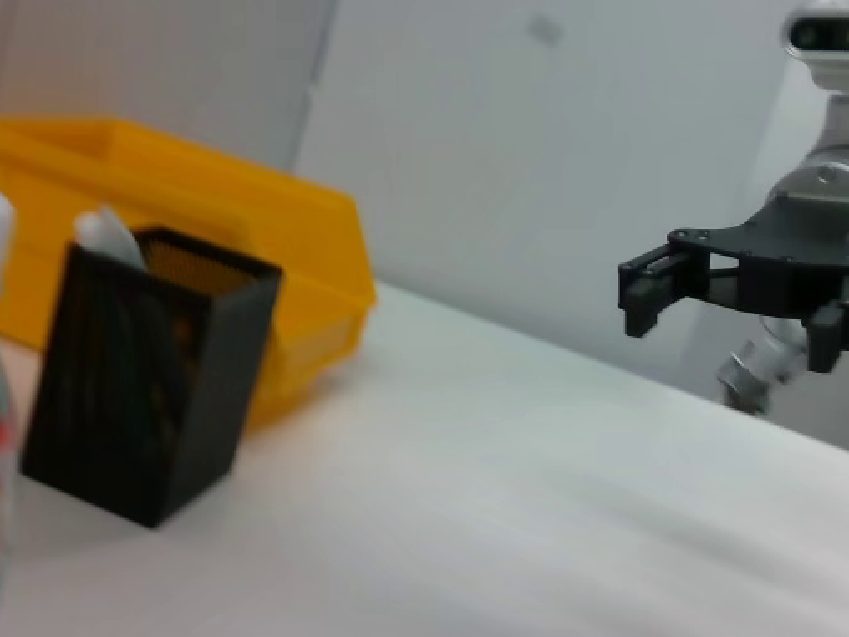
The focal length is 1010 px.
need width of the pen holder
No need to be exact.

10 centimetres

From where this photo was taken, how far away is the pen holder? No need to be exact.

43 centimetres

